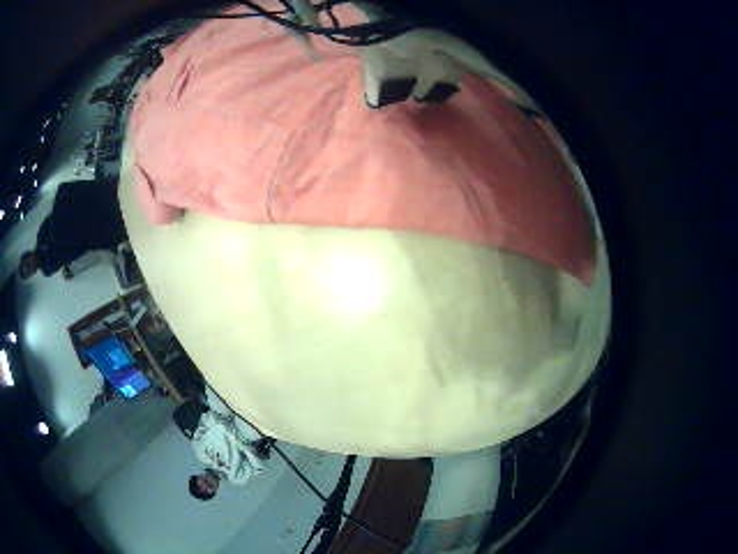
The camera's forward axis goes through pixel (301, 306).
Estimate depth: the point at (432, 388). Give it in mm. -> 89 mm
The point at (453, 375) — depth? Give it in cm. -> 7.8 cm
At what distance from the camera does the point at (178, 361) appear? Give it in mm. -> 1639 mm
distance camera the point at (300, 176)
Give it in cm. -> 6.6 cm
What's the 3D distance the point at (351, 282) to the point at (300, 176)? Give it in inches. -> 2.3 in
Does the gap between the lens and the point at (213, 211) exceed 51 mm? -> yes
